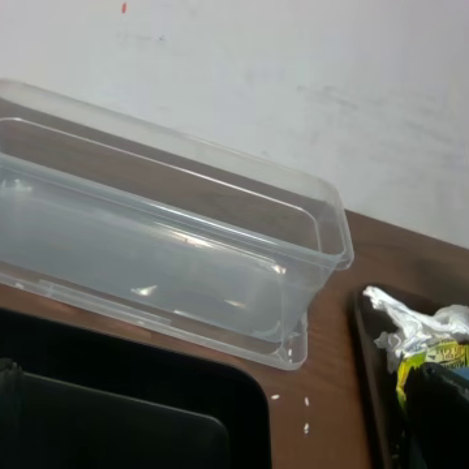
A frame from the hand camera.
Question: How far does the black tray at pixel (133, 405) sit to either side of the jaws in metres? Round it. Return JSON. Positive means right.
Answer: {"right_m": -0.05}

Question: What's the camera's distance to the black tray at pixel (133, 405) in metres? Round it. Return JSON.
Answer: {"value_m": 0.26}

